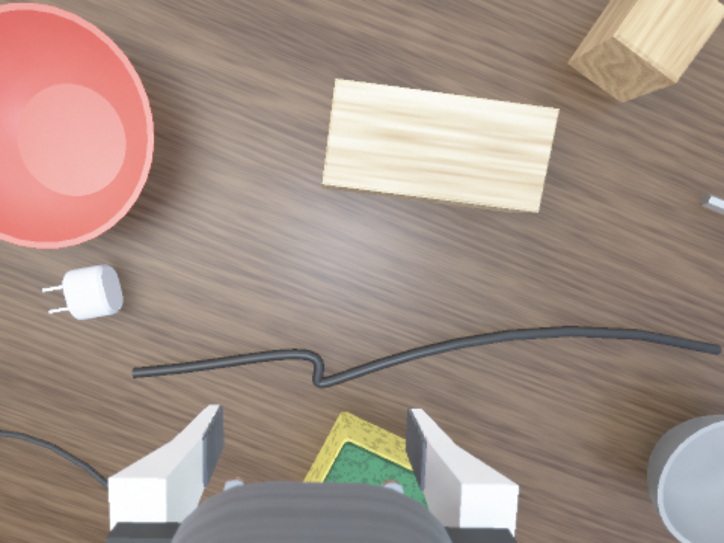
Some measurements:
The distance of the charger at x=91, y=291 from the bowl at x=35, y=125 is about 0.10 m.
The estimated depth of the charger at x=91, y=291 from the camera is 0.21 m.
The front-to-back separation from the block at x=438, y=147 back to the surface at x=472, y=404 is 0.06 m.
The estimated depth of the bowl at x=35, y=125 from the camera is 0.21 m.
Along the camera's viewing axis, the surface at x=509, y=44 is 0.24 m out.
